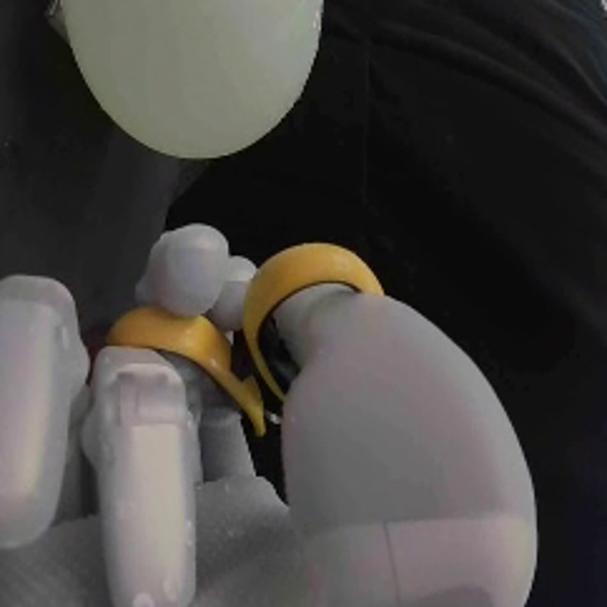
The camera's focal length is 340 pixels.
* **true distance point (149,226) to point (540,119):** 118.3 cm
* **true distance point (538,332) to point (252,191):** 77.5 cm
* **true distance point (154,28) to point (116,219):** 17.0 cm
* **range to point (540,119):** 90.9 cm
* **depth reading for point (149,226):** 32.5 cm
